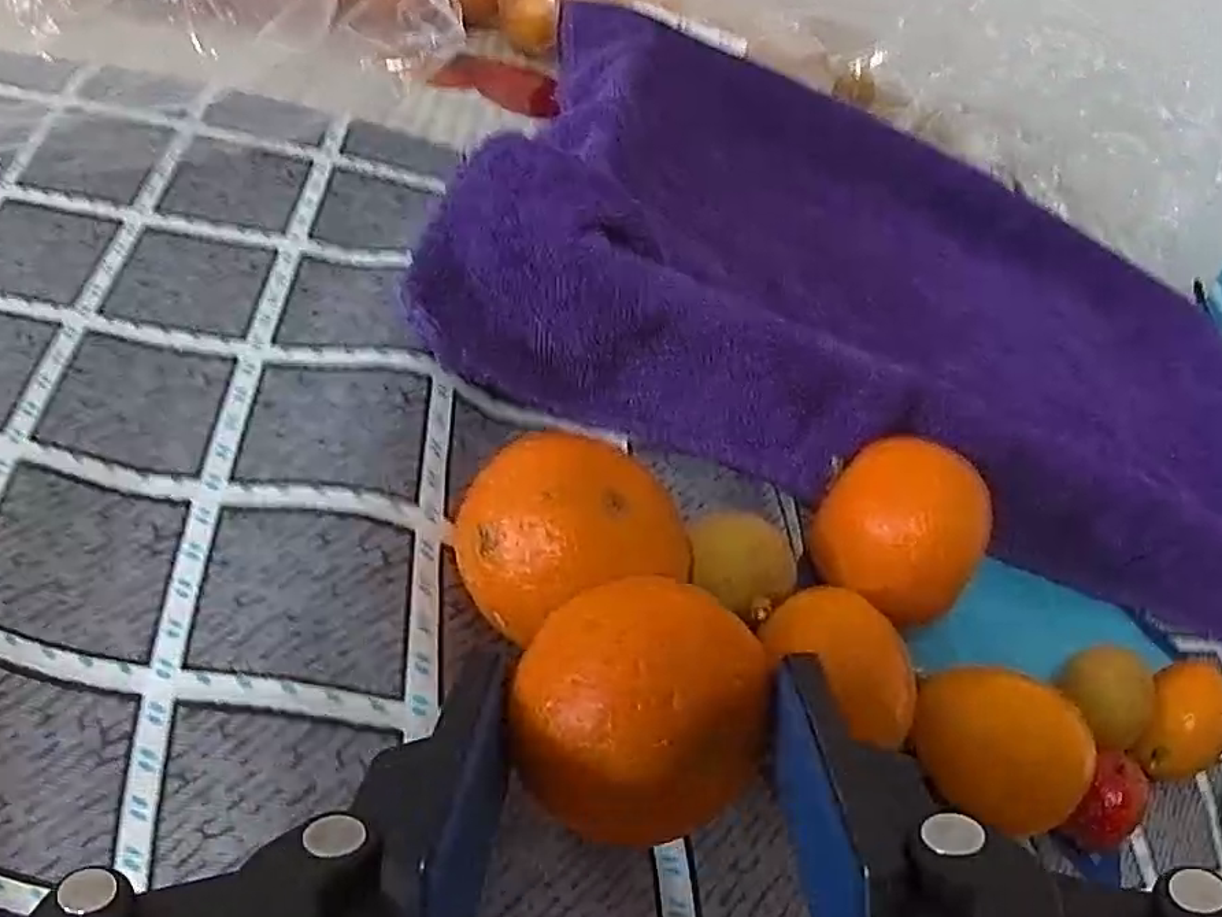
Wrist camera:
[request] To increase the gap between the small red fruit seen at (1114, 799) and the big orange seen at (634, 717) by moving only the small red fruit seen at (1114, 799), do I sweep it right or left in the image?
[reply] right
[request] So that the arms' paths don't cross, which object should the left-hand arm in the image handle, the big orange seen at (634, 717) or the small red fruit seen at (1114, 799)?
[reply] the big orange
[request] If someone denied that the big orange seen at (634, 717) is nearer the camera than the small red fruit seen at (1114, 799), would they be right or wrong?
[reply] wrong
